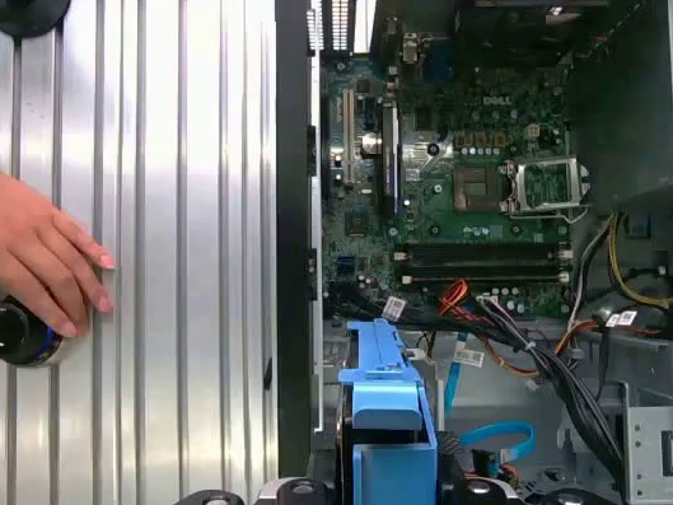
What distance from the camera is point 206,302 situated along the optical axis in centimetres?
47.8

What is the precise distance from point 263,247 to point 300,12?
0.230 m

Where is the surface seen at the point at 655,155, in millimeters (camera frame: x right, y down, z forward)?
(221, -67, 342)

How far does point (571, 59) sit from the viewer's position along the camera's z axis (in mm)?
454

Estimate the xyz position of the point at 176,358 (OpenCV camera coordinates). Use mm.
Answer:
(-150, 99, 475)

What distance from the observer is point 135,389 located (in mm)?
473

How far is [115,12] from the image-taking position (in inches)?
19.60

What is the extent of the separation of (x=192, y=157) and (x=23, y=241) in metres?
0.162

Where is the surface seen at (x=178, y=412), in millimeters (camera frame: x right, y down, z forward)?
(-148, 150, 472)

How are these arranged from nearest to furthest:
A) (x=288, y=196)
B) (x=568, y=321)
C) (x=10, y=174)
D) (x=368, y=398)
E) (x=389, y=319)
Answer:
(x=368, y=398)
(x=288, y=196)
(x=389, y=319)
(x=568, y=321)
(x=10, y=174)

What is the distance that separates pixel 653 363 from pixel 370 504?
0.965 ft

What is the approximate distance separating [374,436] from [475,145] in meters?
0.382

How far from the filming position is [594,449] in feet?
1.112

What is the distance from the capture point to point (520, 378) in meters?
0.467

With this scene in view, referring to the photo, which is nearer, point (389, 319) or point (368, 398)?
point (368, 398)

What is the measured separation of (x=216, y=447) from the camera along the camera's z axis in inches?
18.43

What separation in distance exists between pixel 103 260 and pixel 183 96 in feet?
0.569

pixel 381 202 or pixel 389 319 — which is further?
pixel 381 202

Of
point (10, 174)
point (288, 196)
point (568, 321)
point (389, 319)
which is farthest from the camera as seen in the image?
point (10, 174)

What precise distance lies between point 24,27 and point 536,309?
552 mm

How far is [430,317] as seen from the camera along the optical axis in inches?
15.01

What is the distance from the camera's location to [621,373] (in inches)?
14.67

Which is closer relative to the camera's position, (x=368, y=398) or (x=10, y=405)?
(x=368, y=398)
